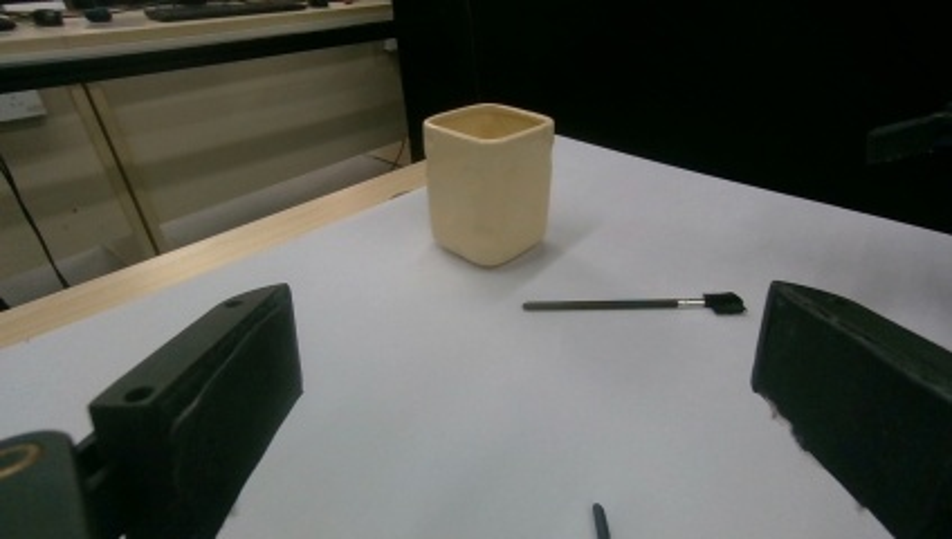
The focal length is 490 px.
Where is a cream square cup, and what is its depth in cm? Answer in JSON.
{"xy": [488, 180], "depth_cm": 35.0}
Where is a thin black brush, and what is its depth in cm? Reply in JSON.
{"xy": [636, 304], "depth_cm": 35.5}
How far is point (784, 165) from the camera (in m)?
0.823
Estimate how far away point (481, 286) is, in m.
0.379
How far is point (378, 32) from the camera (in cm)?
120.0
